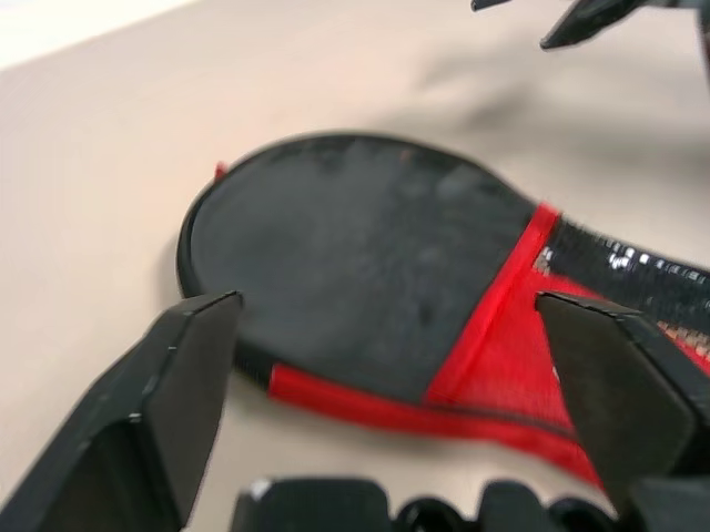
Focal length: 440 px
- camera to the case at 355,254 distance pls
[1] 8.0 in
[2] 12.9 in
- 1
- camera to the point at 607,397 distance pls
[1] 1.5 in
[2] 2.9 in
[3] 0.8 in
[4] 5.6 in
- 2
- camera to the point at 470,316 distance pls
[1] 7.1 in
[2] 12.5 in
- 1
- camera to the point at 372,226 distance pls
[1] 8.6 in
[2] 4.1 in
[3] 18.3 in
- 1
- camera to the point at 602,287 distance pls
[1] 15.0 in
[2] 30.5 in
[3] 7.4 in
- 3
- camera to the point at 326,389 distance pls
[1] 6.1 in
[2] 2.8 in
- 1
